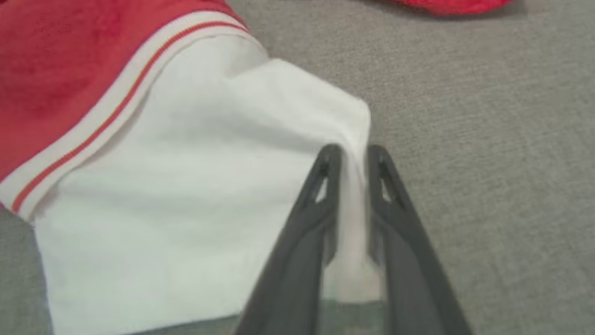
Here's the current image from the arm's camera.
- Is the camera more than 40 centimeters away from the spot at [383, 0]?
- no
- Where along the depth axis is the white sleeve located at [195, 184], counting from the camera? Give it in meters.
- The depth is 0.134 meters.
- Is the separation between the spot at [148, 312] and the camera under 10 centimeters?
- no
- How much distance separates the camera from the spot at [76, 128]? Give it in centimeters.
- Around 15.0 centimeters.
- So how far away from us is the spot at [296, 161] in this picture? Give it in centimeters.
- Roughly 12.4 centimeters from the viewpoint.
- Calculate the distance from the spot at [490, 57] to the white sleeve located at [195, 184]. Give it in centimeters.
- Best guess: 13.8 centimeters.
